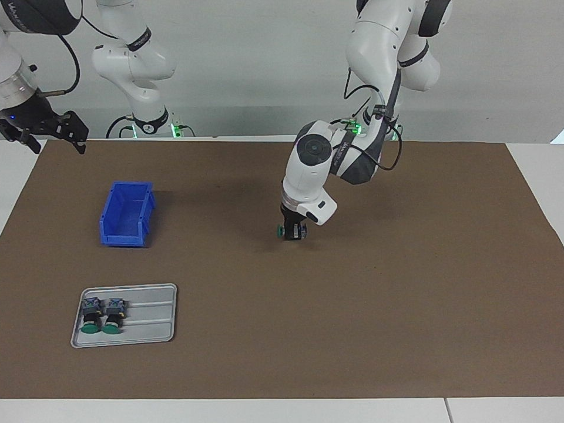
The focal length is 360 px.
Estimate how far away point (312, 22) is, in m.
1.537
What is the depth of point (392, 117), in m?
0.750
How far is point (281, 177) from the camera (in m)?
1.151
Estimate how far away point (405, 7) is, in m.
0.730
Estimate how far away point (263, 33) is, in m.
1.569
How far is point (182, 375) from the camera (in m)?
0.808
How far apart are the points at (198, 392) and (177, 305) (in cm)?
20.9
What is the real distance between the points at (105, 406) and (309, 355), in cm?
45.7
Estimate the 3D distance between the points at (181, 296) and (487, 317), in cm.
76.6
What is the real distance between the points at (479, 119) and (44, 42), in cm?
221.3
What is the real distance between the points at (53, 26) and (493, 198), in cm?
120.0
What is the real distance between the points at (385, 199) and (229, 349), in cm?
63.3
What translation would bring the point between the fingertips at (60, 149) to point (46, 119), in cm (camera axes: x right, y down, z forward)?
3.2, -3.5, -10.0
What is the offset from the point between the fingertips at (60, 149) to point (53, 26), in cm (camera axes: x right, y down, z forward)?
10.8, -14.3, -20.8
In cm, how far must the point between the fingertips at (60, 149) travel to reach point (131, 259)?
35.4
